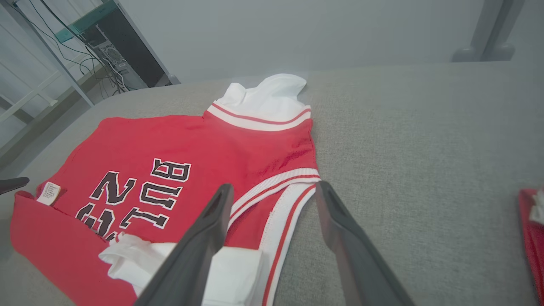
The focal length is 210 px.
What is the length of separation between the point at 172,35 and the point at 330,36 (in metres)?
0.473

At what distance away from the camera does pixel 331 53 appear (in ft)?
1.766

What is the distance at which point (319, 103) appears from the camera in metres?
0.267

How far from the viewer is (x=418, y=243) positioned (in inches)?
5.48

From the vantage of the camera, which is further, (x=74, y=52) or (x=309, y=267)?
(x=74, y=52)

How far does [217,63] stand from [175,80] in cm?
22.5

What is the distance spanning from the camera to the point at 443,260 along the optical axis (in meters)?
0.130

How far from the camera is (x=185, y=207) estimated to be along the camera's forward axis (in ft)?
0.672

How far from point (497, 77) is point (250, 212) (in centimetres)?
30.8

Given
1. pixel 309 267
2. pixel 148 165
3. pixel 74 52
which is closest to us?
pixel 309 267

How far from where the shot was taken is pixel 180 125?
1.026 feet

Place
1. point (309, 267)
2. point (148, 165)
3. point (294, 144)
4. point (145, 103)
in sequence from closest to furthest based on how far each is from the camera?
point (309, 267) → point (294, 144) → point (148, 165) → point (145, 103)

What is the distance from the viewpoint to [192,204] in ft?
0.668

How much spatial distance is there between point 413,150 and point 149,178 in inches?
11.29

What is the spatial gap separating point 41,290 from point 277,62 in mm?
641

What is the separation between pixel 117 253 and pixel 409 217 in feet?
0.725

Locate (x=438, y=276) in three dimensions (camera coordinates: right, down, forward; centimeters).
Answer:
(10.5, 7.8, 12.5)

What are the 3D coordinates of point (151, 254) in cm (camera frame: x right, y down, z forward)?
(-9.2, 8.0, 15.9)

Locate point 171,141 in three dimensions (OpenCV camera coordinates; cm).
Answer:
(-13.8, -1.4, 29.2)

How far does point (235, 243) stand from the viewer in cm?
17.0

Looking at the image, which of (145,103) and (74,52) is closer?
(145,103)

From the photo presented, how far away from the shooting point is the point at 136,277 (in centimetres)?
14.7
